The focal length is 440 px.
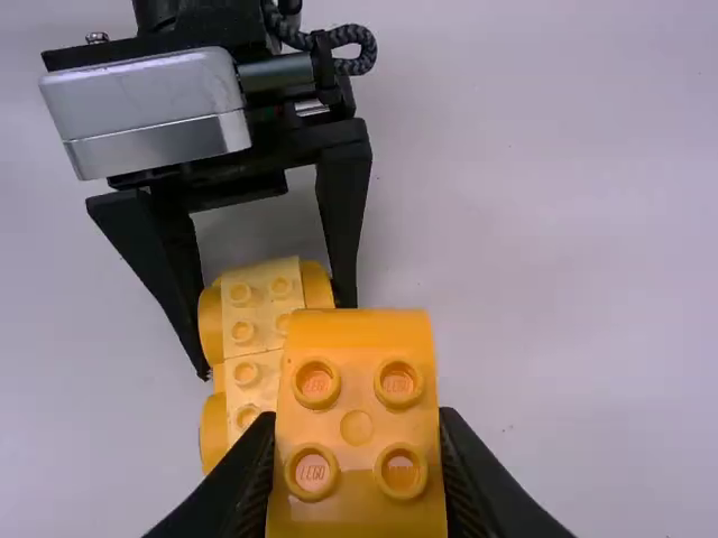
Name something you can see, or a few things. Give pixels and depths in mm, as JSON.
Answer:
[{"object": "orange studded plastic block", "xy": [357, 426], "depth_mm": 83}]

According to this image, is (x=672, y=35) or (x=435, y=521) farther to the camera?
(x=672, y=35)

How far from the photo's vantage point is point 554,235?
0.757 ft

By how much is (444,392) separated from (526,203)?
117 millimetres

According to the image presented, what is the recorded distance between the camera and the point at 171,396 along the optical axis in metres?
0.19

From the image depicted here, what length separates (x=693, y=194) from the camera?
0.799 ft

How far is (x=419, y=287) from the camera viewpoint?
8.55 inches

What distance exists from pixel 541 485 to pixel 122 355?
18.9cm

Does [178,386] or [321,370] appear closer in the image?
[321,370]

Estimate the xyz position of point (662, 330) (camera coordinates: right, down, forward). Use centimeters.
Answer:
(14.1, 2.6, 20.4)

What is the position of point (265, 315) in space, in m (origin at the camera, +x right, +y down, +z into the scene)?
(-0.036, 0.016, 0.167)

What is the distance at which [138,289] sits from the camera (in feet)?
0.72

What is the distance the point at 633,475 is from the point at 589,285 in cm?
8.6

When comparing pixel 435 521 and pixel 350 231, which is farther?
pixel 350 231

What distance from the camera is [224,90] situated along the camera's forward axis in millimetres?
103

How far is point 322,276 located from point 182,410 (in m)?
0.09

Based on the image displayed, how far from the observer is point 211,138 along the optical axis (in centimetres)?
10.9

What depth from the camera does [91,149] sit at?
10.8cm
